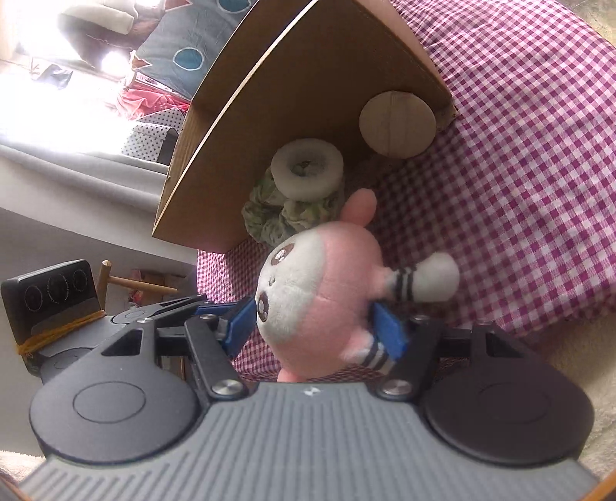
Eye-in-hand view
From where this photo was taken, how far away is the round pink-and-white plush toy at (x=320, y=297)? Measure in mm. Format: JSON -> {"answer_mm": 140}
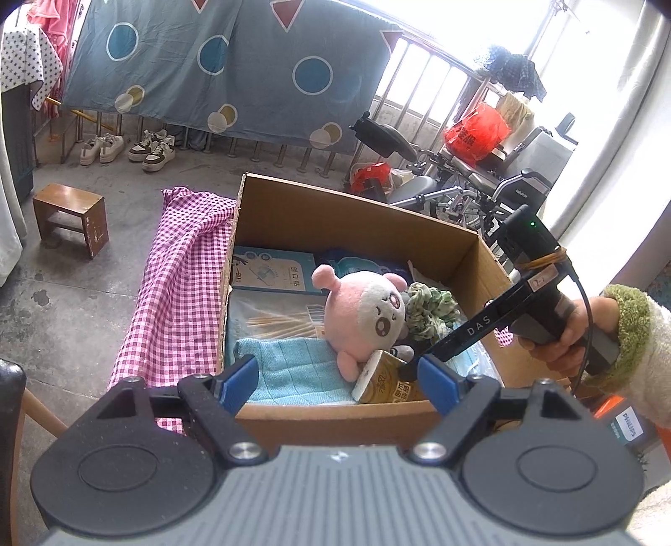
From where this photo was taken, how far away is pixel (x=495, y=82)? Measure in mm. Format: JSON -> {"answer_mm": 1429}
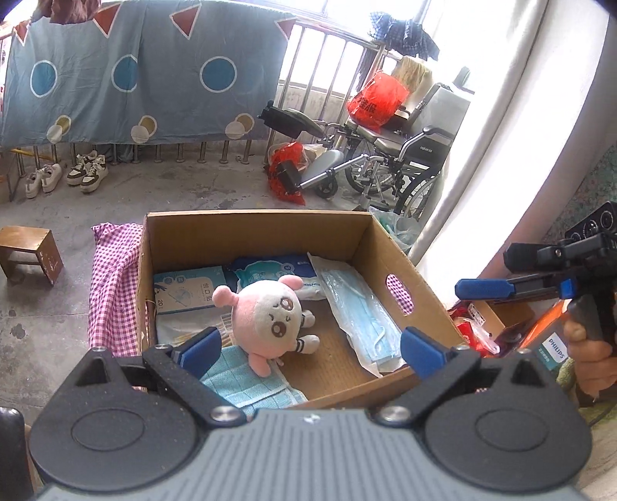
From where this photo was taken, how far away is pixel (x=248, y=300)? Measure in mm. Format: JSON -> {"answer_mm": 337}
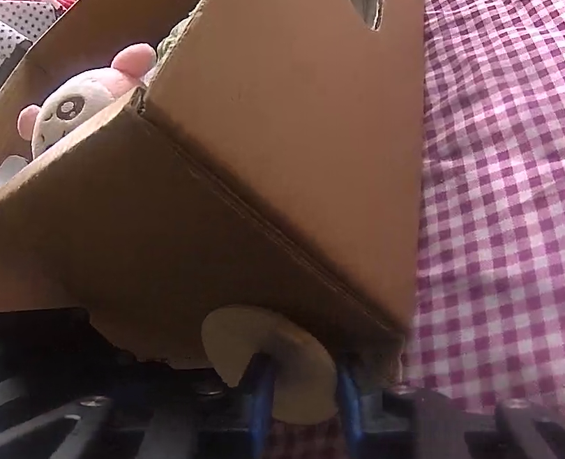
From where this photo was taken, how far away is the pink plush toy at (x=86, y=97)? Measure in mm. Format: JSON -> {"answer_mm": 314}
